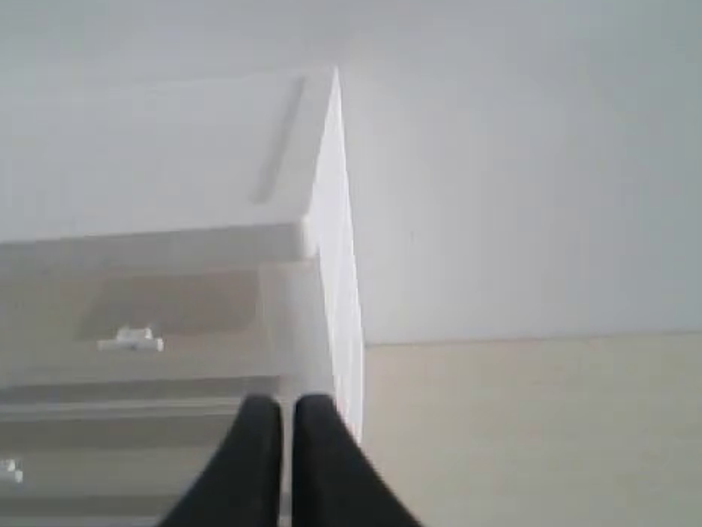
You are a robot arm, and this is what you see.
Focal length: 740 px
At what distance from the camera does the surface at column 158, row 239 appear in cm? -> approximately 30.4 cm
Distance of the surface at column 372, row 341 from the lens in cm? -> approximately 63.6 cm
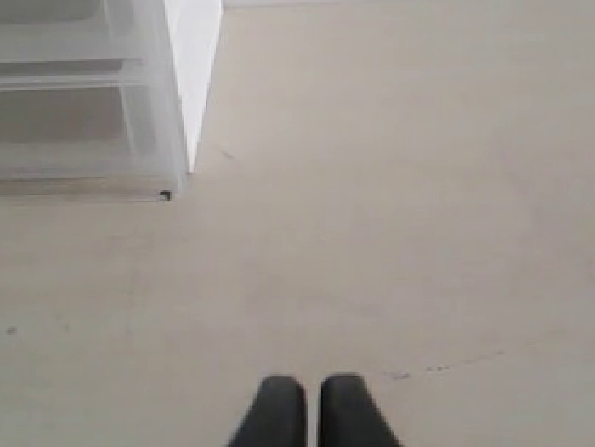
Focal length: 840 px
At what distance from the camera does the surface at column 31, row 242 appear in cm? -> approximately 43.7 cm
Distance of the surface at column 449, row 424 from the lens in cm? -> approximately 32.5 cm
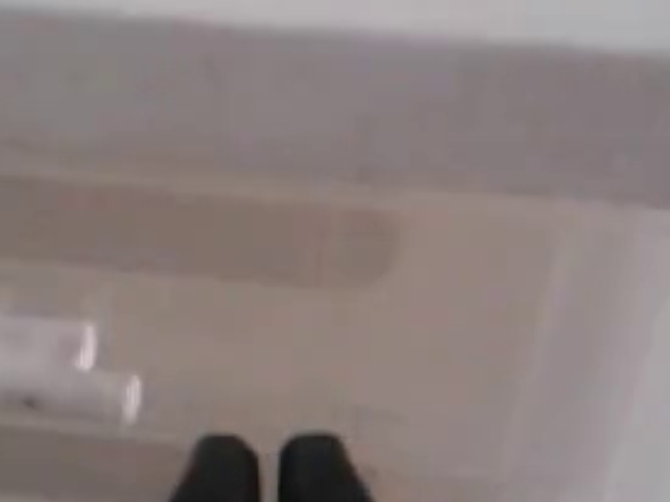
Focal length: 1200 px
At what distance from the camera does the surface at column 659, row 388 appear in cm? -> approximately 15.3 cm
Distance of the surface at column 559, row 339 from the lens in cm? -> approximately 15.1 cm
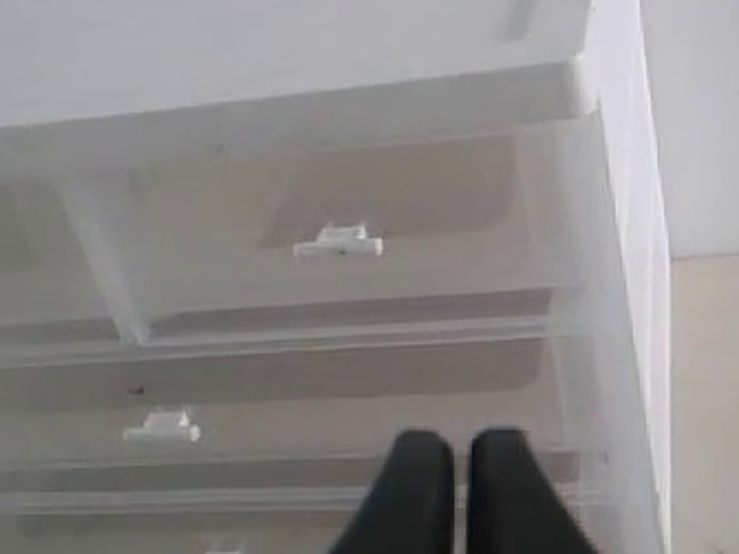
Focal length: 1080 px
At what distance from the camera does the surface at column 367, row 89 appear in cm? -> approximately 31.8 cm
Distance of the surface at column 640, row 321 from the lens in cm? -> approximately 39.3 cm
